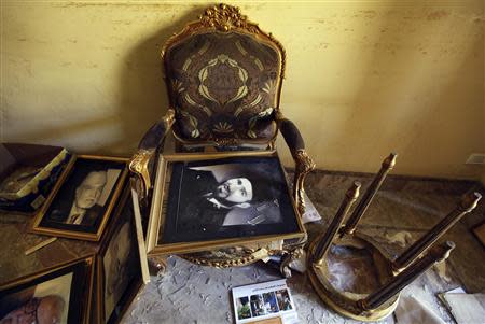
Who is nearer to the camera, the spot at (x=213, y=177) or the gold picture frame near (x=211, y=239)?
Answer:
The gold picture frame near (x=211, y=239) is in front.
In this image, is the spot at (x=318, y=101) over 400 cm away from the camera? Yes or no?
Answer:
no
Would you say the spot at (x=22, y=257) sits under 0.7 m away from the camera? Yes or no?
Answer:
no
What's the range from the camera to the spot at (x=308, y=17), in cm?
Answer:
It's 128.8 cm away.
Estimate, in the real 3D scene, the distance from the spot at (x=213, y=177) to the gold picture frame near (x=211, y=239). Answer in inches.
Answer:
Roughly 10.8 in.
